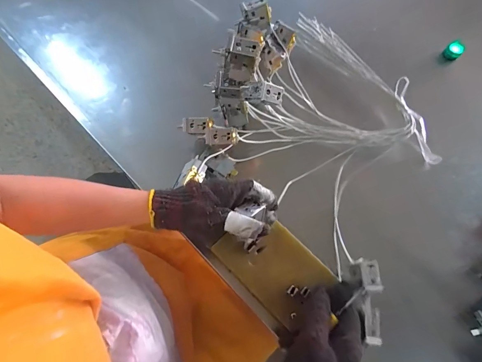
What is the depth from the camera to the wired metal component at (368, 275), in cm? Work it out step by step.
Edge pixels: (369, 259), (369, 292)
Physical size across the line of sight ≈ 4.2 cm
Apparent size = 292 − 259 = 33 px
Focal length ≈ 290 px
Depth = focal length × physical size / apparent size = 290 × 4.2 / 33 = 36.9 cm
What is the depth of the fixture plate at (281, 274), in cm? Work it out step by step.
Edge pixels: (212, 246), (290, 326)
Physical size across the line of sight ≈ 15.9 cm
Apparent size = √((290 − 212)² + (326 − 246)²) = 112 px
Depth = focal length × physical size / apparent size = 290 × 15.9 / 112 = 41.2 cm
